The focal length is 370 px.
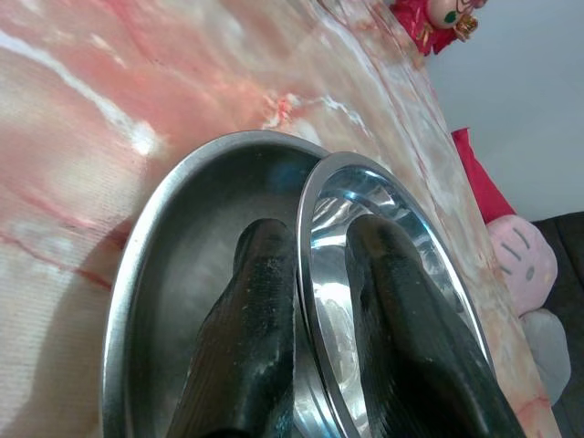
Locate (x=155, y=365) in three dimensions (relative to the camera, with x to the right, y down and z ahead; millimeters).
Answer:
(-42, 43, 112)

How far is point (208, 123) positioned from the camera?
18.3 centimetres

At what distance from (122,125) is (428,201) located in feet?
1.042

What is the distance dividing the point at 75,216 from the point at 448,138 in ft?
1.994

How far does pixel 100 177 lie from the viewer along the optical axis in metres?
0.128

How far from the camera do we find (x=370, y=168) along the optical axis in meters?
0.180

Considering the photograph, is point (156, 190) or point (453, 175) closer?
point (156, 190)

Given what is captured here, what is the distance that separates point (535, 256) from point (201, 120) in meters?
1.024

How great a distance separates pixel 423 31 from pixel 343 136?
1074 mm

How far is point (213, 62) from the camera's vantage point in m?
0.211

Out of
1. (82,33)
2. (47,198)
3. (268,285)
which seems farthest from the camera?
(82,33)

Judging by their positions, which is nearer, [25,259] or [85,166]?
[25,259]

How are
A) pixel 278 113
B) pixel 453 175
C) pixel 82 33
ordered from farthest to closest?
pixel 453 175 > pixel 278 113 > pixel 82 33

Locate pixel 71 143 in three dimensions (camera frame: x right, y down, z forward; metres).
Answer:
(-0.077, -0.027, 0.126)

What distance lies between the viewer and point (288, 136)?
0.600 ft

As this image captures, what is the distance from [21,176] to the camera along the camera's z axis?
0.110 meters

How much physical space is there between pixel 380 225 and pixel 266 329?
0.046 meters

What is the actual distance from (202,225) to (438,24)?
1265 millimetres

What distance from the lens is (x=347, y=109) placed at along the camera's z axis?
0.327 meters

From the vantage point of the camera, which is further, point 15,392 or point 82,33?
point 82,33

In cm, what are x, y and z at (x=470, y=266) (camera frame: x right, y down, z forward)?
(18.9, 4.8, 40.1)

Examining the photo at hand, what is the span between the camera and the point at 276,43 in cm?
28.3

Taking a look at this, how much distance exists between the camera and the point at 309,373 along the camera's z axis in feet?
0.309
